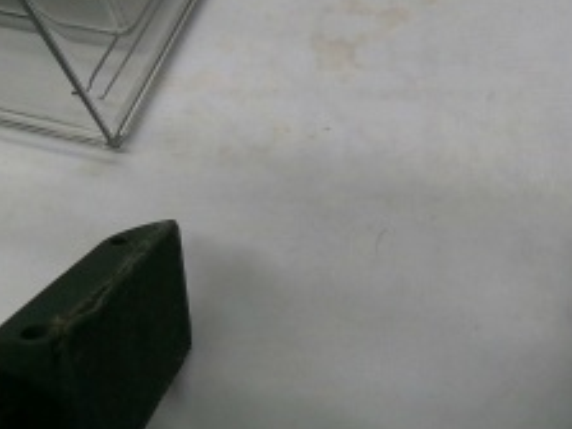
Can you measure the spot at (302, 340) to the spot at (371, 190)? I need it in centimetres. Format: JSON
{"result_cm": 3.4}
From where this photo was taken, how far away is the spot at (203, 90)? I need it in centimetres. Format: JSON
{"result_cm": 13.1}
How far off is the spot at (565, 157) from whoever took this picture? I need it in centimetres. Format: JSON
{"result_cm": 11.3}
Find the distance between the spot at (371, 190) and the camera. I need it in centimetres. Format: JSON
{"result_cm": 11.4}
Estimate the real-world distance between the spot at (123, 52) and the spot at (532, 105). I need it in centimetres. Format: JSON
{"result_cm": 9.5}
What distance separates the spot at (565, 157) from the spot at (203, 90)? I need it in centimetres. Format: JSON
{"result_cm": 8.2}
